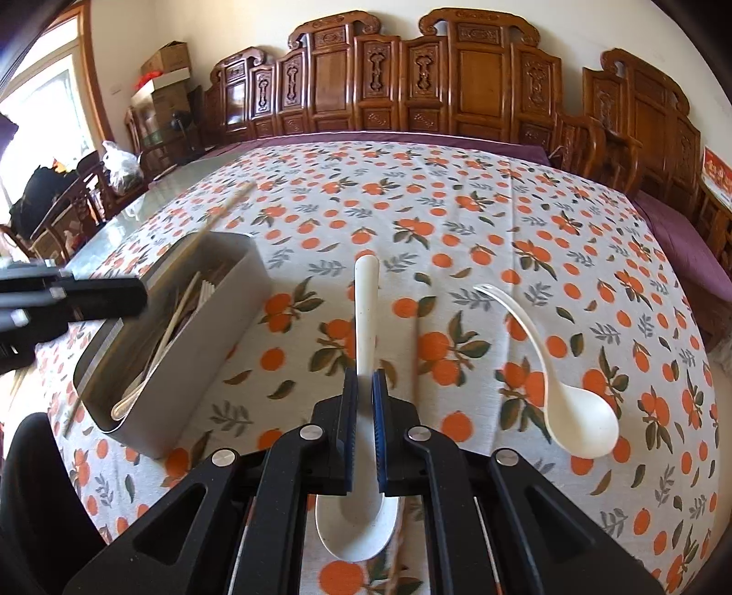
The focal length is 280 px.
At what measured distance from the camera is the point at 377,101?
40.45 inches

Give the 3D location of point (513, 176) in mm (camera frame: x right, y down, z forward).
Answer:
(259, -232, 403)

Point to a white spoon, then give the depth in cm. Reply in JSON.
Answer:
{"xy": [366, 307], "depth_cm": 14.4}

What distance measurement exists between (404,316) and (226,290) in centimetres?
14.1

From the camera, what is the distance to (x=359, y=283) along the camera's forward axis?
0.15 metres

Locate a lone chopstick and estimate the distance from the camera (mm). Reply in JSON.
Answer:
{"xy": [415, 357], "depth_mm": 197}

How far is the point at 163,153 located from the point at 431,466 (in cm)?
205.8

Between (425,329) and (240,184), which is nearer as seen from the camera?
(425,329)

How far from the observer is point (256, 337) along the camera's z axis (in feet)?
0.73

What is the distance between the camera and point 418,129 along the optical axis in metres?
1.04

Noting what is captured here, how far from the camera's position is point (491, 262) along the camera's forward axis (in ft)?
0.84

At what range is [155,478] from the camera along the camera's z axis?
5.49 inches

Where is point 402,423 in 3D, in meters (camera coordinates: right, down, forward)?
(0.013, 0.038, 0.088)

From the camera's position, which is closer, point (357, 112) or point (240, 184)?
point (240, 184)

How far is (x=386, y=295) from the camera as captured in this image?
9.43 inches

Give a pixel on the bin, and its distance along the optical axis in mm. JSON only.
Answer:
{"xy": [220, 330], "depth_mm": 199}

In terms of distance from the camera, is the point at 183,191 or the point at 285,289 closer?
the point at 285,289

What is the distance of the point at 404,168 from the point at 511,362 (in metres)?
0.38

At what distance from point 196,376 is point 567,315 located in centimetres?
31.0

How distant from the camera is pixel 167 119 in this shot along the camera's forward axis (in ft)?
4.00
